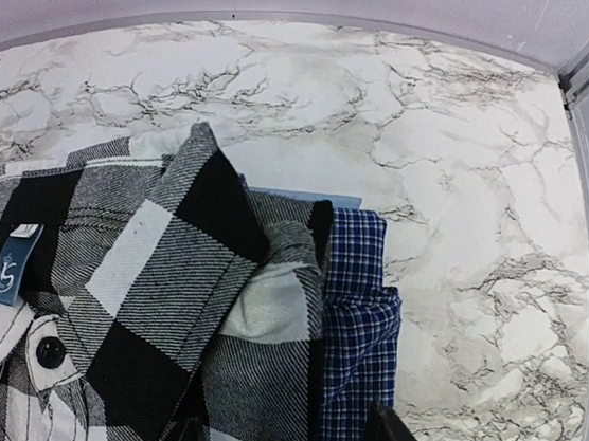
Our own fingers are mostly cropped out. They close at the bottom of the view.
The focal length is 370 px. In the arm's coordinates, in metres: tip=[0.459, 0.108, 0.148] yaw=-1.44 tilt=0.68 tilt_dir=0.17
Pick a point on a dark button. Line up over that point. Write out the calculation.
Dark button: at (51, 352)
Where the gripper would land: (276, 431)
Offset right in the picture ≈ -0.086 m
Offset up in the picture ≈ 0.019 m
Picture right, in the arm's axes = (cos(yaw), sin(yaw)) = (cos(-1.44), sin(-1.44)) = (0.130, -0.991)
Picture up, in the arm's axes = (-sin(yaw), cos(yaw)) = (0.991, 0.130)
Move = offset right * picture right + offset up * picture up = -0.086 * (0.130, -0.991) + 0.019 * (0.991, 0.130) = (0.008, 0.088) m
Goal = tip + move = (0.459, 0.108) + (0.008, 0.088) = (0.467, 0.196) m
Length of the move = sqrt(0.008^2 + 0.088^2) = 0.088 m
Lined up already (within 0.02 m)? 0.088 >= 0.02, so no
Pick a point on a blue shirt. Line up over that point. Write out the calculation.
Blue shirt: at (360, 307)
Where the gripper would land: (276, 431)
Offset right in the picture ≈ 0.033 m
Offset up in the picture ≈ 0.039 m
Picture right, in the arm's axes = (cos(yaw), sin(yaw)) = (cos(-1.44), sin(-1.44)) = (0.130, -0.991)
Picture up, in the arm's axes = (-sin(yaw), cos(yaw)) = (0.991, 0.130)
Move = offset right * picture right + offset up * picture up = 0.033 * (0.130, -0.991) + 0.039 * (0.991, 0.130) = (0.043, -0.028) m
Goal = tip + move = (0.459, 0.108) + (0.043, -0.028) = (0.502, 0.080) m
Length of the move = sqrt(0.043^2 + (-0.028)^2) = 0.051 m
Lined up already (within 0.02 m)? 0.051 >= 0.02, so no
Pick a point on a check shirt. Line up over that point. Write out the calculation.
Check shirt: at (155, 318)
Where the gripper would land: (276, 431)
Offset right in the picture ≈ -0.037 m
Offset up in the picture ≈ 0.033 m
Picture right, in the arm's axes = (cos(yaw), sin(yaw)) = (cos(-1.44), sin(-1.44)) = (0.130, -0.991)
Picture up, in the arm's axes = (-sin(yaw), cos(yaw)) = (0.991, 0.130)
Move = offset right * picture right + offset up * picture up = -0.037 * (0.130, -0.991) + 0.033 * (0.991, 0.130) = (0.028, 0.041) m
Goal = tip + move = (0.459, 0.108) + (0.028, 0.041) = (0.487, 0.149) m
Length of the move = sqrt(0.028^2 + 0.041^2) = 0.050 m
Lined up already (within 0.02 m)? 0.050 >= 0.02, so no
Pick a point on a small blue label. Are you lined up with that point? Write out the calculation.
Small blue label: at (11, 265)
Where the gripper would land: (276, 431)
Offset right in the picture ≈ -0.105 m
Offset up in the picture ≈ 0.051 m
Picture right, in the arm's axes = (cos(yaw), sin(yaw)) = (cos(-1.44), sin(-1.44)) = (0.130, -0.991)
Picture up, in the arm's axes = (-sin(yaw), cos(yaw)) = (0.991, 0.130)
Move = offset right * picture right + offset up * picture up = -0.105 * (0.130, -0.991) + 0.051 * (0.991, 0.130) = (0.037, 0.111) m
Goal = tip + move = (0.459, 0.108) + (0.037, 0.111) = (0.496, 0.219) m
Length of the move = sqrt(0.037^2 + 0.111^2) = 0.117 m
Lined up (within 0.02 m)? 0.117 >= 0.02, so no
